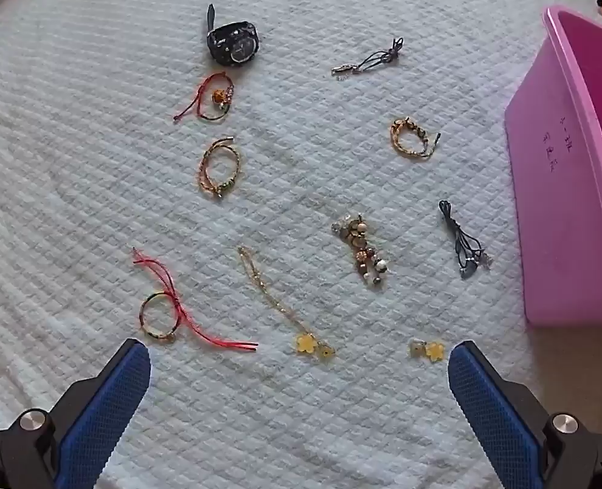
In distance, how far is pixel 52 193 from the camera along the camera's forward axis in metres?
0.408

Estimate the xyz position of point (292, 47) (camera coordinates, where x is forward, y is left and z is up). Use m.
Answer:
(0.467, 0.012, 0.274)

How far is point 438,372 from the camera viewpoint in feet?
1.182

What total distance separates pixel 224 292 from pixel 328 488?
0.767ft

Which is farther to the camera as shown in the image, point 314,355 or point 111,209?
point 111,209

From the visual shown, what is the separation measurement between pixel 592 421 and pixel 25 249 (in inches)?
30.24

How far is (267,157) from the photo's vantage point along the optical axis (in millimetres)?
419

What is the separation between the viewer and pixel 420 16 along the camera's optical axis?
49.4 cm

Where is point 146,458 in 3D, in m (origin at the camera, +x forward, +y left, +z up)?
(0.326, 0.164, -0.228)

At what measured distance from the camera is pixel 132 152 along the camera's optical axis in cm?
42.2

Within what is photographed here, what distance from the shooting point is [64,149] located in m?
0.422

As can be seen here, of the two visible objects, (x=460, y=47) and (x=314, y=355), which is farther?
(x=460, y=47)

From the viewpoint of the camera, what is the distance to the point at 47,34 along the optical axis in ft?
1.577

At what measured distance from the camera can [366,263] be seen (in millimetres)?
391

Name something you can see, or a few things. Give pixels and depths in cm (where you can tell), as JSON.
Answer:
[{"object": "gold chain", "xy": [281, 307]}, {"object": "black watch", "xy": [233, 42], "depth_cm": 42.1}, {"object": "pale quilted blanket", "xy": [87, 33], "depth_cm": 47.9}, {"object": "beaded bracelet", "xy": [413, 137]}, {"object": "red cord bracelet", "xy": [166, 311]}]

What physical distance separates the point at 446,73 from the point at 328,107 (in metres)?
0.191

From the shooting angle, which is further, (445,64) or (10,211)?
(445,64)

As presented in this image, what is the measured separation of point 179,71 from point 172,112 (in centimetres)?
6.7
